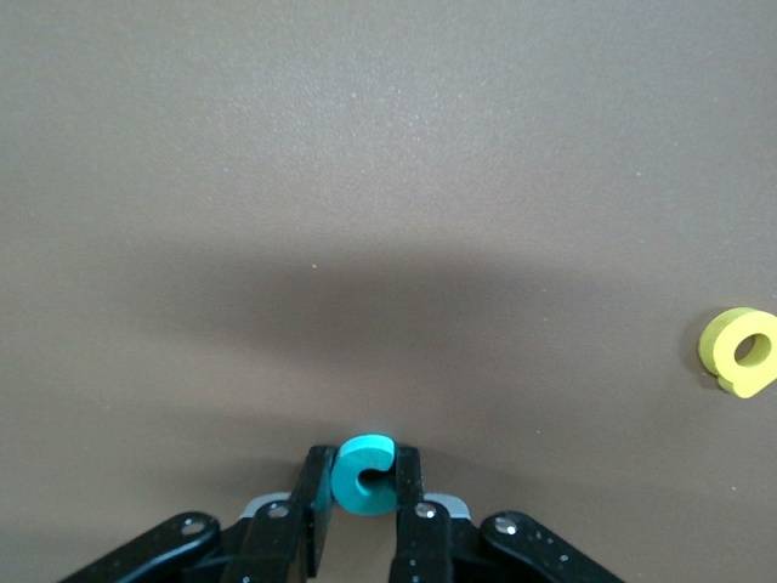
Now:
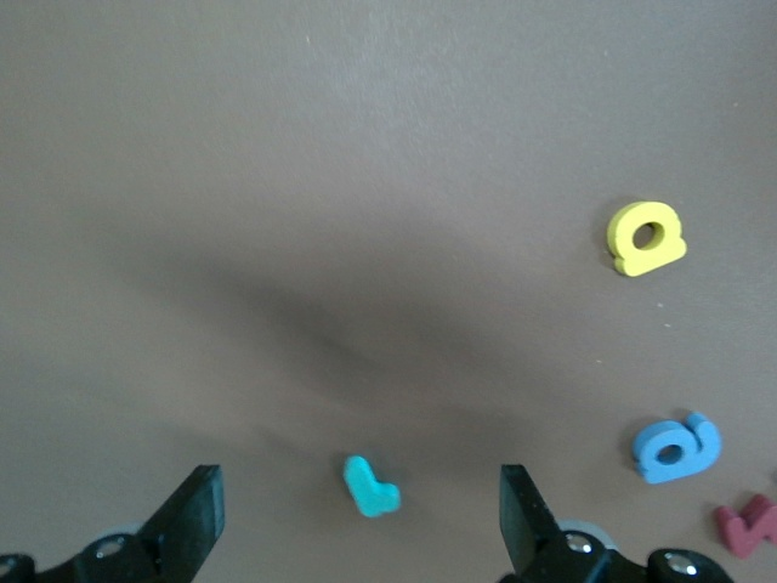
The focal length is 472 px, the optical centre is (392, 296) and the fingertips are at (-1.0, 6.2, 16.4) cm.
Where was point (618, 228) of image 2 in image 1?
[717, 341]
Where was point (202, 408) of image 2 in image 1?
out of view
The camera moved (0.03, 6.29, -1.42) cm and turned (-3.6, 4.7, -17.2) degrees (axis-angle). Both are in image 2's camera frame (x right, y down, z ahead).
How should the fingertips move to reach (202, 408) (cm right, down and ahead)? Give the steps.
Match in image 1: out of view, so can't triangulate
Estimated depth ≈ 19.0 cm
Right of the camera = (x − centre x) × depth ÷ focal length = (202 − 392) × 19.0 ÷ 472 = -7.6 cm
Down from the camera = (y − centre y) × depth ÷ focal length = (408 − 296) × 19.0 ÷ 472 = 4.5 cm
Offset = (right, down, depth) − fingertips = (-7.6, 4.5, 19.0) − (-1.0, 6.2, 16.4) = (-6.6, -1.7, 2.6) cm
Is that point where the fingertips would close? no
